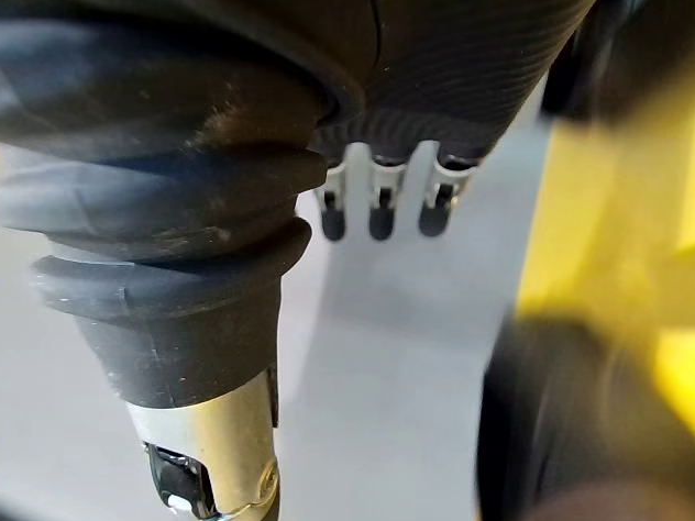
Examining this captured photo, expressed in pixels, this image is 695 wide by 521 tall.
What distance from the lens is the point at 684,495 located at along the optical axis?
0.308ft

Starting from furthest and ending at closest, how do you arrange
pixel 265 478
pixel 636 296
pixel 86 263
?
pixel 636 296 → pixel 265 478 → pixel 86 263

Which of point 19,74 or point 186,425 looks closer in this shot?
point 19,74

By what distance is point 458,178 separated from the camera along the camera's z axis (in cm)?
13.6

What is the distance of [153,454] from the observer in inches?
3.37

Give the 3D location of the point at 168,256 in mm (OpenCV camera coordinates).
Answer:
(-33, -1, 60)

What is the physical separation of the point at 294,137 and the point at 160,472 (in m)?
0.09

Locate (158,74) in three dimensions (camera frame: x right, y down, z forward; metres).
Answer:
(-0.025, -0.024, 0.043)

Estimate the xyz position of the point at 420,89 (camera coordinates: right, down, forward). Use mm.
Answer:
(15, -35, 71)

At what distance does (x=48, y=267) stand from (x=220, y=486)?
2.59 inches

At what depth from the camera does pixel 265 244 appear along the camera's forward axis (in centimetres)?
6.5

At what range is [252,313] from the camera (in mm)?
73

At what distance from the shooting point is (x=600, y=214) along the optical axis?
6.43 inches

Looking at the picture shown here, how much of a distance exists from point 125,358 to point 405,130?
0.294 ft

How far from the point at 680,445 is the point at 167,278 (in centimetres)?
15.3

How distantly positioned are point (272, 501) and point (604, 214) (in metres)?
0.18

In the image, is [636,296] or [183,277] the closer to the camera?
[183,277]

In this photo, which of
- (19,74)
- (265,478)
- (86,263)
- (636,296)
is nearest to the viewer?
(19,74)

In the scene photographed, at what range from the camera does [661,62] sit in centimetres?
10.5

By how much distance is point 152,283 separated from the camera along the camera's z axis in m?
0.06

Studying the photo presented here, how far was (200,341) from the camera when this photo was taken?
0.07m

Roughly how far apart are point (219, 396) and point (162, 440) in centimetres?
2.1
